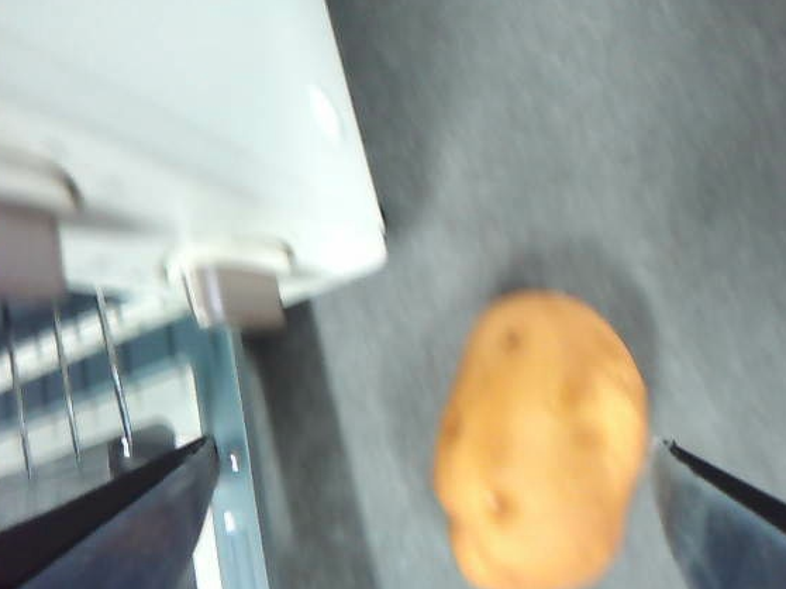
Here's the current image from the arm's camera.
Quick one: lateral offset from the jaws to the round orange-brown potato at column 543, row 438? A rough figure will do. 3 cm to the right
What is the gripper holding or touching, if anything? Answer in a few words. Nothing; its jaws are open
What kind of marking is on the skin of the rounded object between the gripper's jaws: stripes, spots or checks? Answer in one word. Spots
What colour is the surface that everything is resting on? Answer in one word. Grey
